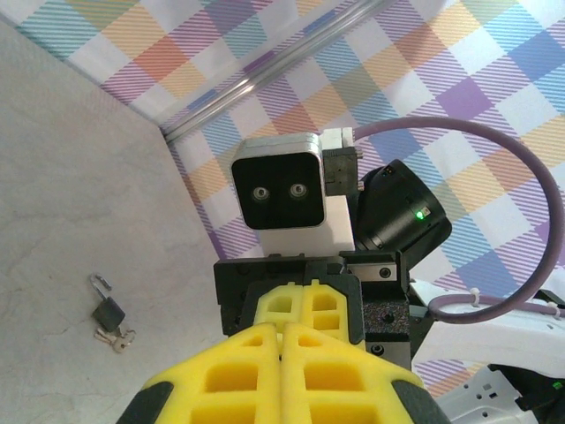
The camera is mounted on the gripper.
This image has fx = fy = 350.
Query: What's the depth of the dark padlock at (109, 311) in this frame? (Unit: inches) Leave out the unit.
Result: 14.5
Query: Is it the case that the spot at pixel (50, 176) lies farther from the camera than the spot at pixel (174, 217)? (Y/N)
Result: N
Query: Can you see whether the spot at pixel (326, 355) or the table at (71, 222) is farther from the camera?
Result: table at (71, 222)
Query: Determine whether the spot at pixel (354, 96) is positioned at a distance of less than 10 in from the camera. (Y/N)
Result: N
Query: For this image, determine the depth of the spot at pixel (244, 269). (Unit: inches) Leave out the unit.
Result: 7.3
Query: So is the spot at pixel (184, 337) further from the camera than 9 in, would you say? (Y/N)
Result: Y
